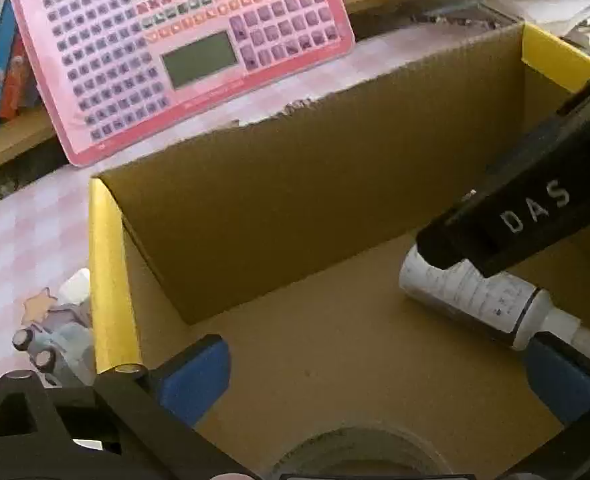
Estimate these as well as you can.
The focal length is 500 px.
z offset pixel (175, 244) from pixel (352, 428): 6.7 centimeters
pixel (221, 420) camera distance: 25.4 centimeters
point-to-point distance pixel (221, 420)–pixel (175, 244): 9.6 centimeters
